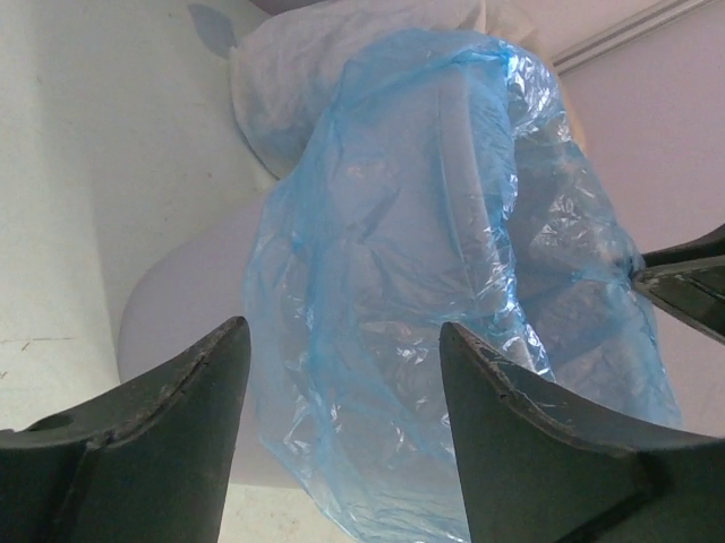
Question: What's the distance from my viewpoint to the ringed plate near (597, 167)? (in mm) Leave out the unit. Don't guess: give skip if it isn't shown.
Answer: skip

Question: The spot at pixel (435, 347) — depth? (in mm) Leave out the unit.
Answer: 171

